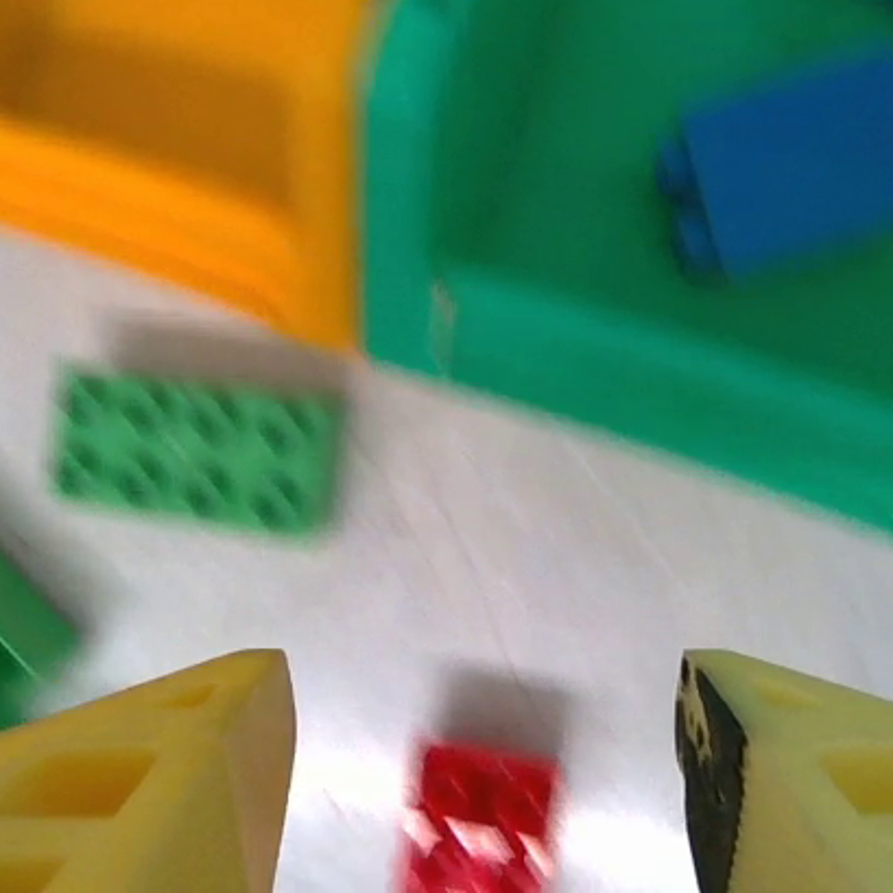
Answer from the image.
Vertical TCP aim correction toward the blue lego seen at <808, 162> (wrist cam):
up
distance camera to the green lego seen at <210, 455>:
7.3 inches
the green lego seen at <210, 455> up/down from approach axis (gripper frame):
down: 1.0 inches
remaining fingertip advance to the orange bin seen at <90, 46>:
6.0 inches
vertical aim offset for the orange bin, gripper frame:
up: 2.1 inches
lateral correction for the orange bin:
left
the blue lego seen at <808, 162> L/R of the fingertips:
right
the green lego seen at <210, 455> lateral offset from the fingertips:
left: 2.3 inches
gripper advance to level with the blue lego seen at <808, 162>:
3.3 inches
